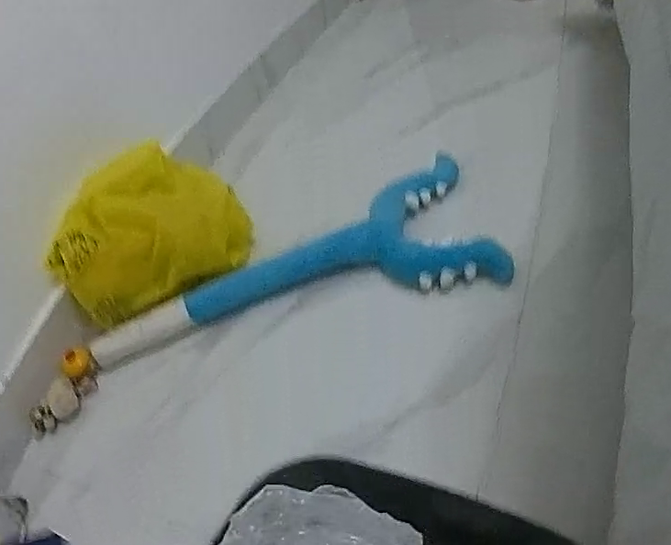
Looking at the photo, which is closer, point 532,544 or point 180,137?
point 532,544

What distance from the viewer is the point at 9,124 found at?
775 millimetres

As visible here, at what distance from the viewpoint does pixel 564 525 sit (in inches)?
18.81

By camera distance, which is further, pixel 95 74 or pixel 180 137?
pixel 180 137

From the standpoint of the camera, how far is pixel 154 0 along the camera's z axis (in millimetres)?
1025

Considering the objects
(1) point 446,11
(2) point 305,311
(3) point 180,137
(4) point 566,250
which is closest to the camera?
(4) point 566,250

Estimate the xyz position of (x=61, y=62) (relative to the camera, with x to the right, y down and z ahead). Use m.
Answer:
(-0.456, -0.387, 0.849)

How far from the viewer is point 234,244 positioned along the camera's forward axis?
0.889m

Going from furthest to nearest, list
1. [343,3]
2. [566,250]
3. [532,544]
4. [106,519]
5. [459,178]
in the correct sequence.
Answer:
[343,3] → [459,178] → [566,250] → [106,519] → [532,544]

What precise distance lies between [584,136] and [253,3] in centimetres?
86.6

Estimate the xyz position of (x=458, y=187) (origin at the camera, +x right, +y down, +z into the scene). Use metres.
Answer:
(0.192, -0.139, 0.879)

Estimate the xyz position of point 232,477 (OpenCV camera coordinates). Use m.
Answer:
(-0.124, 0.242, 0.634)

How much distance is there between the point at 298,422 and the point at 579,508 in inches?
13.44

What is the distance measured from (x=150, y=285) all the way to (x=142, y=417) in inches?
7.88

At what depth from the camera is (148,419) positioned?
0.741m

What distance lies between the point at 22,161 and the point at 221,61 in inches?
22.14

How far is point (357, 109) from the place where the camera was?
3.791 feet

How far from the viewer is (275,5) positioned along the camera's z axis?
139.3 cm

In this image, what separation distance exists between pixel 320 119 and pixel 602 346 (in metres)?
0.773

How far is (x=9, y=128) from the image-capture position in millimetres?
775

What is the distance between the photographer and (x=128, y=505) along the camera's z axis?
0.652 metres

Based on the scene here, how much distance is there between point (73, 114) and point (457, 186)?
0.652 metres

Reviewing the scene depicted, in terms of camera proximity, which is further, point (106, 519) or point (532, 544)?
point (106, 519)
